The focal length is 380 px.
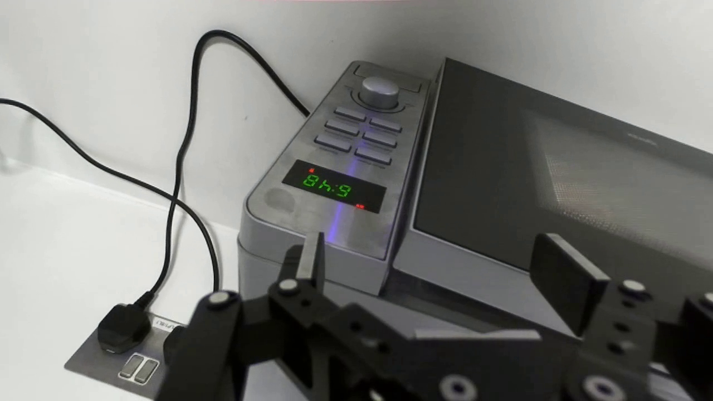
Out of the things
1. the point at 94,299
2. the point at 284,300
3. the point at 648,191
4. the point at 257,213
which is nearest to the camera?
the point at 284,300

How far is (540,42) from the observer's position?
33.2 cm

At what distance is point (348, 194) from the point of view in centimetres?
21.1

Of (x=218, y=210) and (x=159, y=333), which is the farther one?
(x=218, y=210)

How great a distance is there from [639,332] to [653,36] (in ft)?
1.08

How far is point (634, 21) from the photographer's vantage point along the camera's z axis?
0.31 metres

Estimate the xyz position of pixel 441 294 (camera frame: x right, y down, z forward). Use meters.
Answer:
(0.046, 0.048, 0.196)

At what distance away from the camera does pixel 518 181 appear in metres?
0.23

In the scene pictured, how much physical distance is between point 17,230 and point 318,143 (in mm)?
536

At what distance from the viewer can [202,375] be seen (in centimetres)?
8.0

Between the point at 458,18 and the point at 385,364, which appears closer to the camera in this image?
the point at 385,364

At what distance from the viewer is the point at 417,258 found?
0.575 ft

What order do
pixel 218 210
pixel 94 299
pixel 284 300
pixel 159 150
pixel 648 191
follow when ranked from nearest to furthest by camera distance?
1. pixel 284 300
2. pixel 648 191
3. pixel 94 299
4. pixel 159 150
5. pixel 218 210

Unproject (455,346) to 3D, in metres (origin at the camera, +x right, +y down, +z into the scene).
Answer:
(0.023, 0.032, 0.084)

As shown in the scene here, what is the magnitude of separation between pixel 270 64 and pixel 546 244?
0.35 meters

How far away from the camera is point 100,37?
0.44 metres

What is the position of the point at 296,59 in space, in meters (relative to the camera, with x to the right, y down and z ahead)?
(-0.056, -0.146, 0.396)

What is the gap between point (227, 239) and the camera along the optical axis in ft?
1.87

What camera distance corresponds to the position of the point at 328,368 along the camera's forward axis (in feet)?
0.31

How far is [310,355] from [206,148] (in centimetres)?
45.3

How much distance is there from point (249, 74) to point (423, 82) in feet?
0.64

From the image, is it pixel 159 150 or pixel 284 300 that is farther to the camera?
pixel 159 150

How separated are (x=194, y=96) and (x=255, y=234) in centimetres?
33.1
